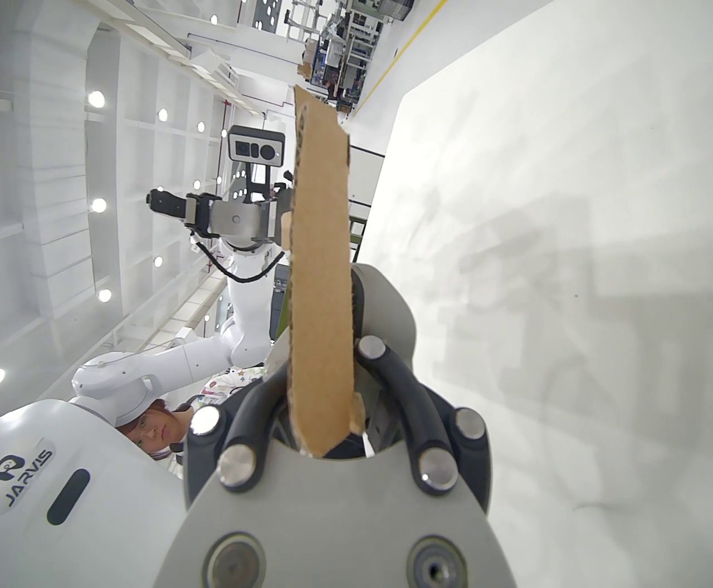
If you stretched a string from pixel x=588, y=88 straight to the carton @ x=320, y=251, how long would it be? Use m.

0.21

Which has the larger depth value, pixel x=143, y=331 or the carton @ x=320, y=251?

pixel x=143, y=331

Work out which of pixel x=345, y=392 and pixel x=299, y=68 is closer to the camera.

pixel x=345, y=392

Which one is more distant from the lens: pixel x=189, y=297 or pixel x=588, y=88?

pixel x=189, y=297

